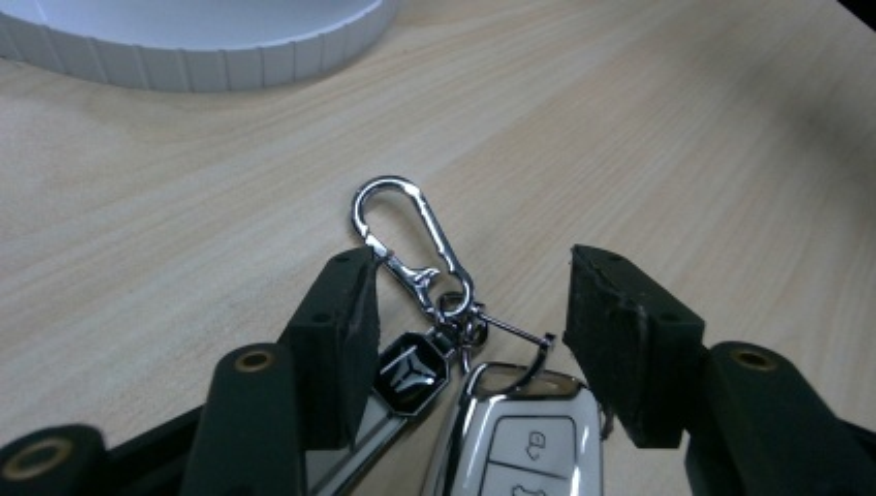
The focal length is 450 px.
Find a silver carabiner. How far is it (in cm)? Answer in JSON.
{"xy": [414, 277], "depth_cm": 12.0}
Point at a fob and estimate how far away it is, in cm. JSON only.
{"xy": [519, 449], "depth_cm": 9.6}
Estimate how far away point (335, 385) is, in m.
0.066
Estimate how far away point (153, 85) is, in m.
0.124
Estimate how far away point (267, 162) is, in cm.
12.6
